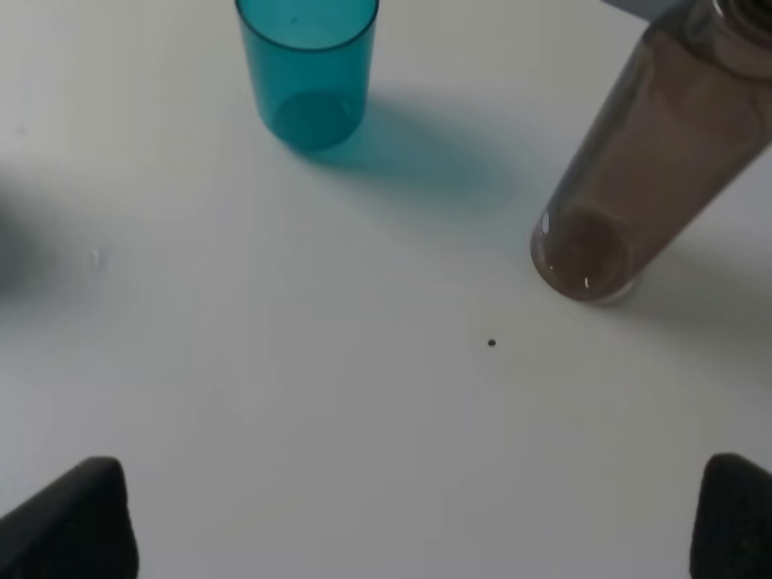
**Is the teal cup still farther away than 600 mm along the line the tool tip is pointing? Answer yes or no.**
no

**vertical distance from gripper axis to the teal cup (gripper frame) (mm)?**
I'd say 35 mm up.

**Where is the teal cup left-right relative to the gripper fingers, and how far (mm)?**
It comes to 34 mm to the left.

